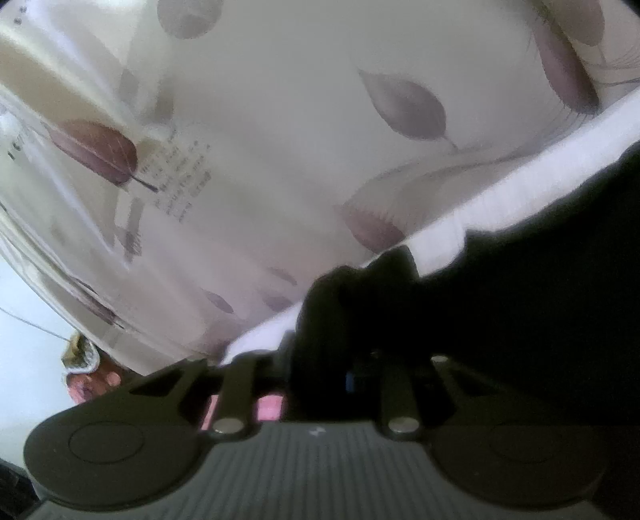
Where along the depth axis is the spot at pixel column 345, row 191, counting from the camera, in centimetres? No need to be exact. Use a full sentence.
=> From where the picture was taken, the spot at pixel column 345, row 191 is about 30cm away.
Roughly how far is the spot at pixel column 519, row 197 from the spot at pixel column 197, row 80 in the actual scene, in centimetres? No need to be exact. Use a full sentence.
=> The direct distance between the spot at pixel column 519, row 197 and the spot at pixel column 197, row 80 works out to 32cm.
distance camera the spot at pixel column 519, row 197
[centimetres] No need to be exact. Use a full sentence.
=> Along the camera's viewing axis, the spot at pixel column 519, row 197 is 20cm out.
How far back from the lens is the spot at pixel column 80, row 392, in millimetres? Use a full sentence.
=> The spot at pixel column 80, row 392 is at a depth of 805mm.
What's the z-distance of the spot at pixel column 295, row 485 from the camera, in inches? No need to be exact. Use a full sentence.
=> The distance between the lens and the spot at pixel column 295, row 485 is 2in.
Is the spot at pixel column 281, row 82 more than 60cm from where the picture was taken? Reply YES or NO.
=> NO
